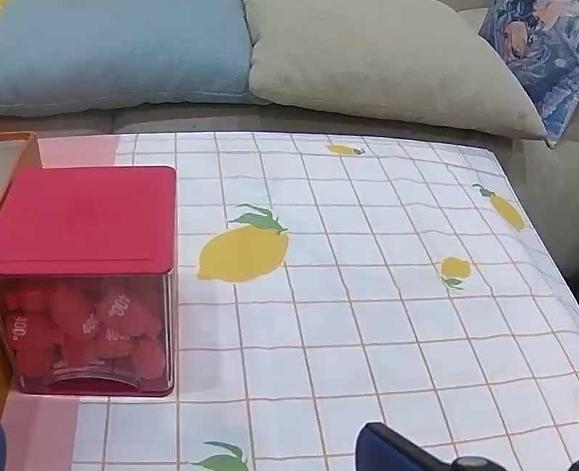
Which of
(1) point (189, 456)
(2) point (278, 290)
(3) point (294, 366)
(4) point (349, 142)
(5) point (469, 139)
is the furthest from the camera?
(5) point (469, 139)

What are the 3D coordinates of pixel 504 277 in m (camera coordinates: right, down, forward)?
(0.218, 0.037, 0.521)

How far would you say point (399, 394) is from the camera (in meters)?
0.394

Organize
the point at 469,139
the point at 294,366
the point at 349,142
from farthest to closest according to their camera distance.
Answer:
the point at 469,139, the point at 349,142, the point at 294,366

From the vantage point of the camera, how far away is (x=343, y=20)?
781mm

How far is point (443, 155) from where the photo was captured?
712mm

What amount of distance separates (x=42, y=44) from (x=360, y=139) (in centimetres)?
44.9

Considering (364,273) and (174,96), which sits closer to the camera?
(364,273)

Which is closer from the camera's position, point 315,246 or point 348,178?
point 315,246

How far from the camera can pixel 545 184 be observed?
33.49 inches

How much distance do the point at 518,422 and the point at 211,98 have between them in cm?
55.0

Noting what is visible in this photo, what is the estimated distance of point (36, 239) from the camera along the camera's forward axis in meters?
0.305

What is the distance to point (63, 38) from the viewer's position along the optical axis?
2.236 ft

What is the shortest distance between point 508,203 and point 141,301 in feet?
1.700

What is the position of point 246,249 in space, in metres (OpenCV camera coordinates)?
(-0.040, 0.013, 0.506)

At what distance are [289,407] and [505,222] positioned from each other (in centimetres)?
38.7

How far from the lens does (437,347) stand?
43.7 centimetres

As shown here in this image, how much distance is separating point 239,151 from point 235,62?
15.2 cm

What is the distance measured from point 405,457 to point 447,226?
49.8cm

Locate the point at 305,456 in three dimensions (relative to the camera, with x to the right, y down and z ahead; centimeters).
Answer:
(1.4, 14.4, 34.2)

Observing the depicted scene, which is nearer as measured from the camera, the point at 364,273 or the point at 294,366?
the point at 294,366

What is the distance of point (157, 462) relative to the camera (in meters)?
0.322

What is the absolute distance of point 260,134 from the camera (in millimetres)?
688
